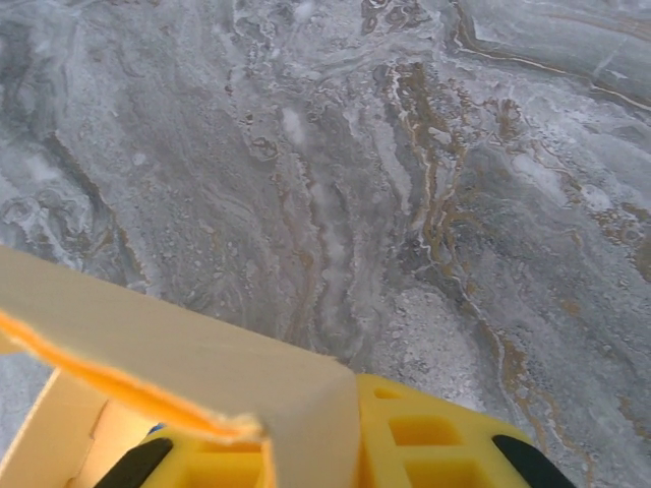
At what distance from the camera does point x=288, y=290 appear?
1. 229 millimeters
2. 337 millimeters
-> 1. 229 millimeters
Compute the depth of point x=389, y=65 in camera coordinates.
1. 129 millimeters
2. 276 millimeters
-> 2. 276 millimeters
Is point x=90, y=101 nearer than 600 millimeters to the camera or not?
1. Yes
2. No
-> 1. Yes
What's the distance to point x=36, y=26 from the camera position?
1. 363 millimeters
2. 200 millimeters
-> 1. 363 millimeters
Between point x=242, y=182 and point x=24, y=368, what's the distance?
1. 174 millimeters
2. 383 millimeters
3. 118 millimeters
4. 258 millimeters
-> 1. 174 millimeters
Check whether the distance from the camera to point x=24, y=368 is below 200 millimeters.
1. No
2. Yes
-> 1. No
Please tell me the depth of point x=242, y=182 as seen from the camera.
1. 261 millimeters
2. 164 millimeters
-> 1. 261 millimeters
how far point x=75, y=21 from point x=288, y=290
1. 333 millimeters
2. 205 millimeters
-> 1. 333 millimeters
